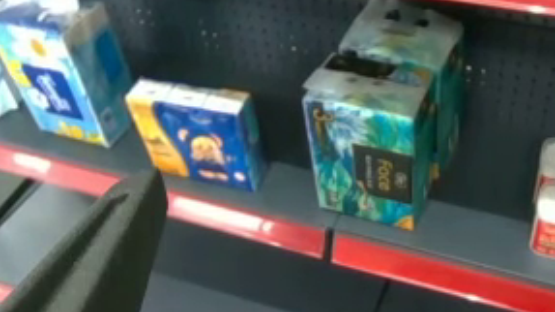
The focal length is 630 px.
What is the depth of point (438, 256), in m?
0.780
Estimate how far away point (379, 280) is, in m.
1.152
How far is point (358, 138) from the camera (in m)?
0.720
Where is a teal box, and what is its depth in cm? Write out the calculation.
Location: (60, 51)
Opposite edges: (37, 4), (111, 144)
Apparent span = √((111 − 37)² + (144 − 4)²) = 158 px
Real span ≈ 20.2 cm
Distance from the camera = focal length × real span ÷ apparent span = 630 × 20.2 ÷ 158 = 80.5 cm
